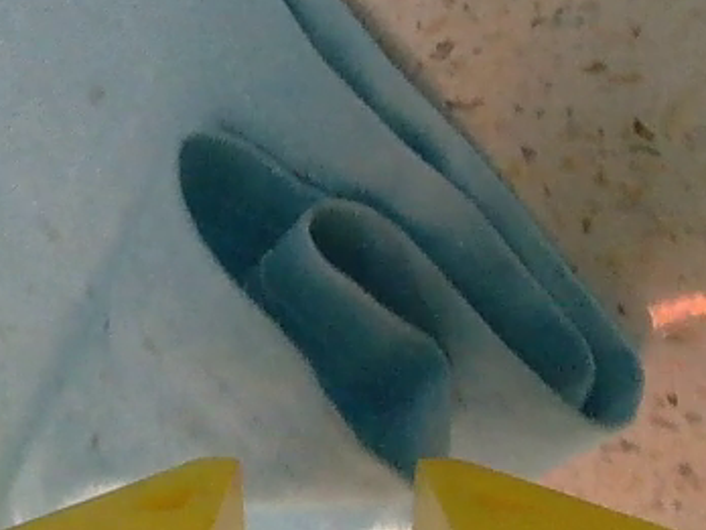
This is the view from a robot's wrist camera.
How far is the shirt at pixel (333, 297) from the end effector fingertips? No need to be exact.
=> 3 centimeters
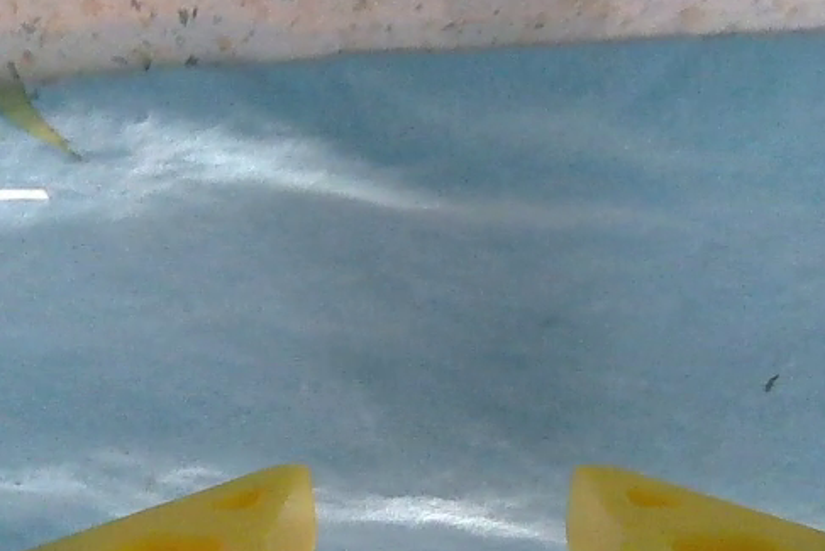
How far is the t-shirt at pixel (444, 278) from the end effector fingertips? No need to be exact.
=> 5 centimeters
